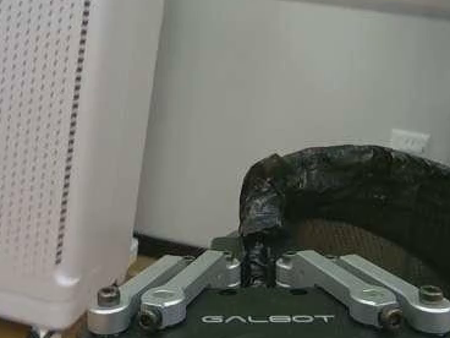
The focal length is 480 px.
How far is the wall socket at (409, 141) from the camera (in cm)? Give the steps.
Real span ≈ 8.5 cm
Opposite edges: (390, 138), (427, 145)
Apparent span = √((427 − 390)² + (145 − 138)²) = 38 px
Distance from the camera = focal length × real span / apparent span = 480 × 8.5 / 38 = 107.4 cm
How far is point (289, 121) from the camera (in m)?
1.152
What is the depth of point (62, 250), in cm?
76.9
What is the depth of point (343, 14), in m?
1.099
